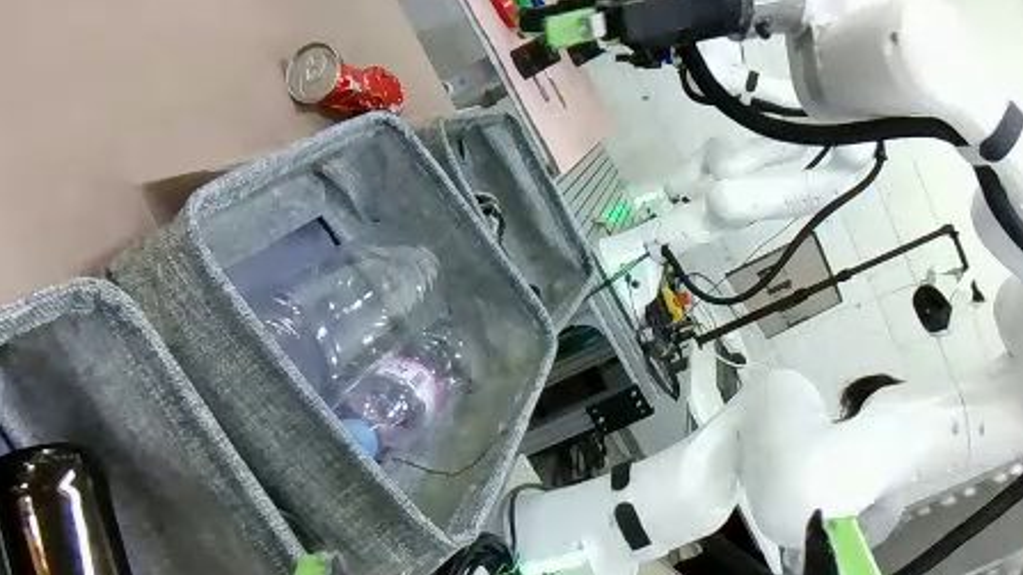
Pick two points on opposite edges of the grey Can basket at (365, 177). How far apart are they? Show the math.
Physical size ≈ 22.6 cm
Edge pixels: (239, 169), (488, 514)
Size in the image = √((488 - 239)² + (514 - 169)²) = 425 px
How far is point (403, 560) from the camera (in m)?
0.401
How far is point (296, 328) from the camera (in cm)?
52.5
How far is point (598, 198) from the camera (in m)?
2.426
